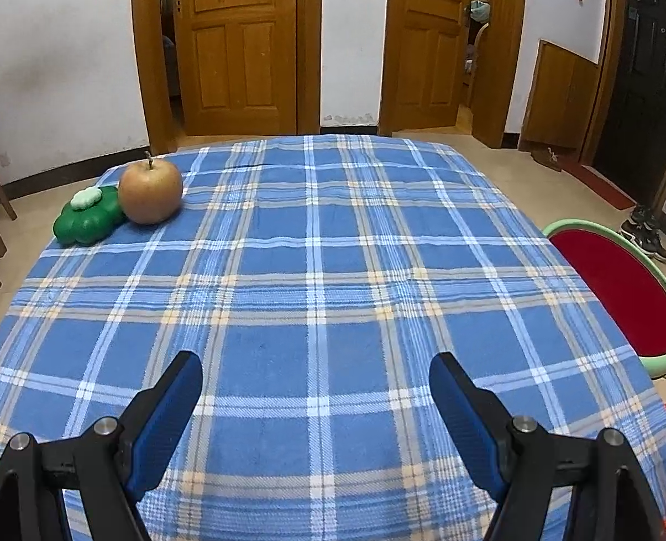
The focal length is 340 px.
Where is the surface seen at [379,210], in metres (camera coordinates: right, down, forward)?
(0.048, -0.061, 0.341)

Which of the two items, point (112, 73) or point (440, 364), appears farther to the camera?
point (112, 73)

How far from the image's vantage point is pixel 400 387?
0.191 m

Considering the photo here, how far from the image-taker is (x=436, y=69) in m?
2.047

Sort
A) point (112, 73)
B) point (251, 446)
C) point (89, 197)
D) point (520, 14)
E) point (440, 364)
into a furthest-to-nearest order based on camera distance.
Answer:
point (520, 14)
point (112, 73)
point (89, 197)
point (251, 446)
point (440, 364)

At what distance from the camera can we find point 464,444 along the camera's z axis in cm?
8.1

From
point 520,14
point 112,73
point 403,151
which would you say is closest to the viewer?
point 403,151

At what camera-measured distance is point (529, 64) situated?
5.733ft

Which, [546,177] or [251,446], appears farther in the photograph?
[546,177]

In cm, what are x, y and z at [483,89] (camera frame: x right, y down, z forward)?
(113.5, -133.4, 209.6)

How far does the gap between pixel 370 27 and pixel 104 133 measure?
1.598 meters

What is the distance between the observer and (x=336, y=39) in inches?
59.14

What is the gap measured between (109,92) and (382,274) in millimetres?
1915

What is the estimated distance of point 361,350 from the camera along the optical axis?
0.211 m

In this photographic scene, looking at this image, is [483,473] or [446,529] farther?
[446,529]

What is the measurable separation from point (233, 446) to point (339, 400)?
6.5 centimetres

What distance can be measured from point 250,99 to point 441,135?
1.356 m

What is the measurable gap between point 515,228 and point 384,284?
18.6cm

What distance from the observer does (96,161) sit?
62.26 inches

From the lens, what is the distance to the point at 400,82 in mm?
1980

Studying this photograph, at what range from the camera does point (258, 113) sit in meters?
1.940

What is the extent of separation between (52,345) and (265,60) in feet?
6.621

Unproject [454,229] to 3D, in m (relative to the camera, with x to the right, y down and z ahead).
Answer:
(0.121, -0.041, 0.322)
